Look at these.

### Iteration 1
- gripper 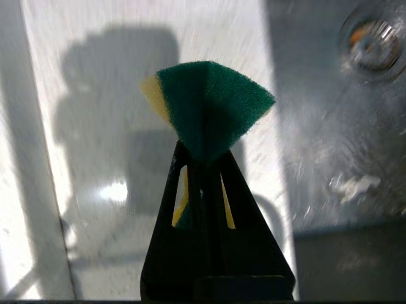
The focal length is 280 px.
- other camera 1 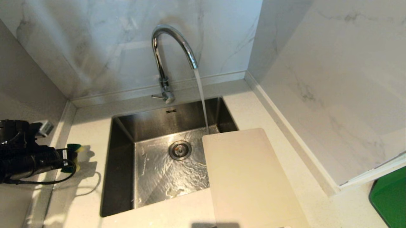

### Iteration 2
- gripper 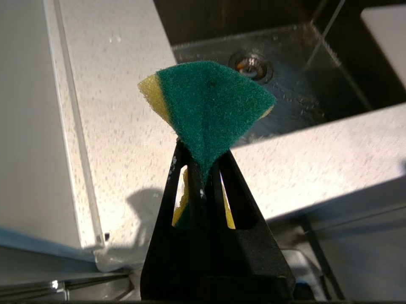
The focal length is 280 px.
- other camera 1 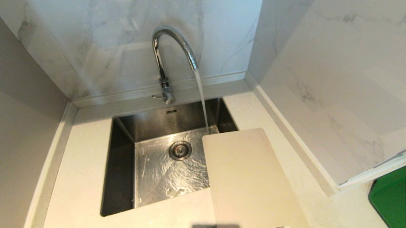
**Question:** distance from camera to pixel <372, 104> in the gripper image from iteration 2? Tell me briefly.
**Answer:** I'd say 64.5 cm.

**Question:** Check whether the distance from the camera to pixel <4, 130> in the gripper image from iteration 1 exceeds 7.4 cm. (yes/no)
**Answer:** yes

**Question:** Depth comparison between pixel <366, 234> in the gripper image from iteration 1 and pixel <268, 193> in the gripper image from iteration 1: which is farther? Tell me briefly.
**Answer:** Pixel <366, 234> in the gripper image from iteration 1, by depth.

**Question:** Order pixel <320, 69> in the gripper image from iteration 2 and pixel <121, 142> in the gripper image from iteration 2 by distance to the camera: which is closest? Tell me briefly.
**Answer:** Pixel <121, 142> in the gripper image from iteration 2 sits closer.

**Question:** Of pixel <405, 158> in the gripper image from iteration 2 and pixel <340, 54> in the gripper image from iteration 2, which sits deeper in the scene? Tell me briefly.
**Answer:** Pixel <340, 54> in the gripper image from iteration 2, by depth.

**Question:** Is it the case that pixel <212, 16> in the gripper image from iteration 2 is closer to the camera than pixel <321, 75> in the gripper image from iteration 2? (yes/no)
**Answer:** yes

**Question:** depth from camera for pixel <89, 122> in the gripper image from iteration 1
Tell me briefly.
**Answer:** Approximately 17.6 cm.

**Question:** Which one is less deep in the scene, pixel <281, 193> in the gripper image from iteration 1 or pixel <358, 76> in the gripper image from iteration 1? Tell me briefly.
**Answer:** It's pixel <281, 193> in the gripper image from iteration 1.

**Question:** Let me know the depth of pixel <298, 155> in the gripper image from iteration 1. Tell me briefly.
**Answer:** It's about 41.5 cm away.

